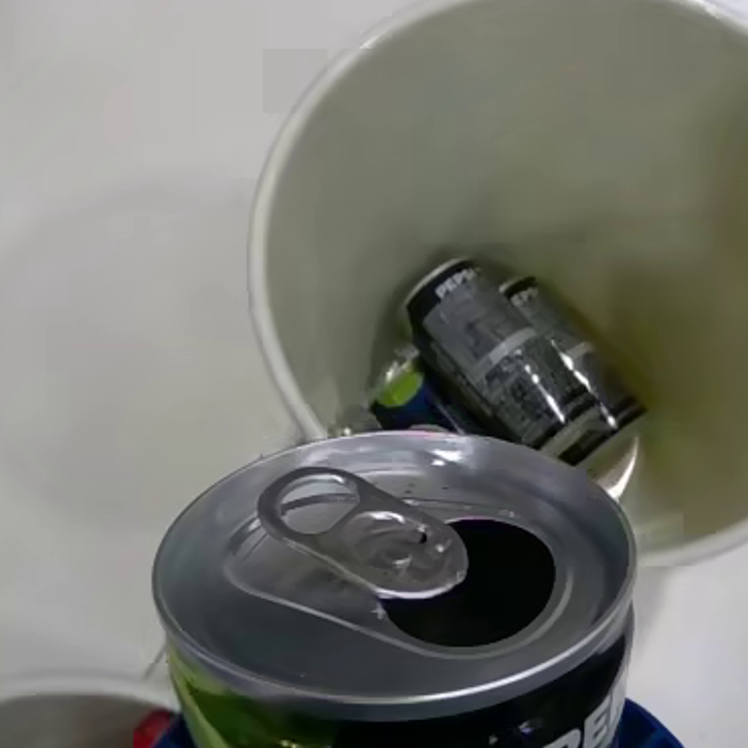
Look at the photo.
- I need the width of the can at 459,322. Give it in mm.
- 51 mm
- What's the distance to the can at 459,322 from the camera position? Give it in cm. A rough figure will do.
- 39 cm
